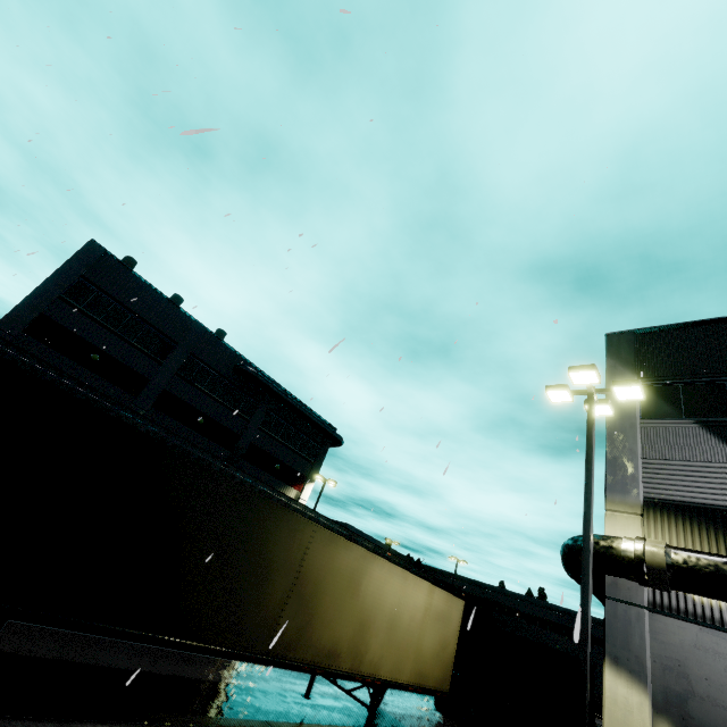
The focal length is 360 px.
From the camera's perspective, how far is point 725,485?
1056 cm

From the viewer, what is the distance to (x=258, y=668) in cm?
1109

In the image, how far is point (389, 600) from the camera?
9.67 m

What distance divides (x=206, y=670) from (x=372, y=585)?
474cm

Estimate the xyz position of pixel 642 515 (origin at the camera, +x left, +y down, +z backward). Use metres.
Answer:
(-8.58, 4.66, -11.18)

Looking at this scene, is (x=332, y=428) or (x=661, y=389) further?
(x=332, y=428)

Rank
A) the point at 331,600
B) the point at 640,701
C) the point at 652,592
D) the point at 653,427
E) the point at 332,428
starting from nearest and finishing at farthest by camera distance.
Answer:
1. the point at 331,600
2. the point at 640,701
3. the point at 652,592
4. the point at 653,427
5. the point at 332,428

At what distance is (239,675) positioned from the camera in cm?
989

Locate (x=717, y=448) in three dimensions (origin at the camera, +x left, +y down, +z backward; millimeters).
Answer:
(-10883, 2603, -11180)

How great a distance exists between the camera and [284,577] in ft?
24.5

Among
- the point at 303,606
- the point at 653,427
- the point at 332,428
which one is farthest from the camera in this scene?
the point at 332,428

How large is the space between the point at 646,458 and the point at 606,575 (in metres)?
4.08

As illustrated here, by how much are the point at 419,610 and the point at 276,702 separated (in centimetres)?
429

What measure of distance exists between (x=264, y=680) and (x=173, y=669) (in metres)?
2.98

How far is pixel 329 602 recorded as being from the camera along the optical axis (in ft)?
27.1

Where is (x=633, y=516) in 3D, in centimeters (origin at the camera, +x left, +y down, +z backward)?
(-835, 473, -1125)

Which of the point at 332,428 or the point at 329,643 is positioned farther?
the point at 332,428

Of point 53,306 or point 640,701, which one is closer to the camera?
point 640,701

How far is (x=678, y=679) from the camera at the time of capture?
353 inches

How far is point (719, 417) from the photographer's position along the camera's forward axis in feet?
38.4

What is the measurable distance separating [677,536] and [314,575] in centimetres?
1049

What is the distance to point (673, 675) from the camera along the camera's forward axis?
9.05 m

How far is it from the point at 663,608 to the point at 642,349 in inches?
354
